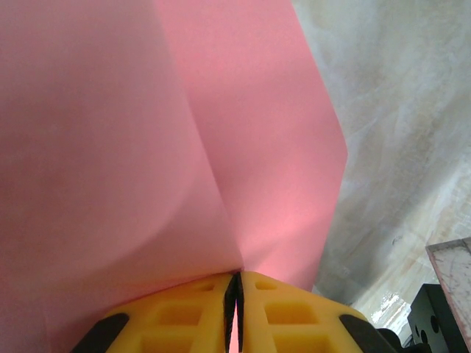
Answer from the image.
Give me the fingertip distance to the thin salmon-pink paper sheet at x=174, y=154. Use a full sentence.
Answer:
Measured at the fingertips, my distance to the thin salmon-pink paper sheet at x=174, y=154 is 51 millimetres.
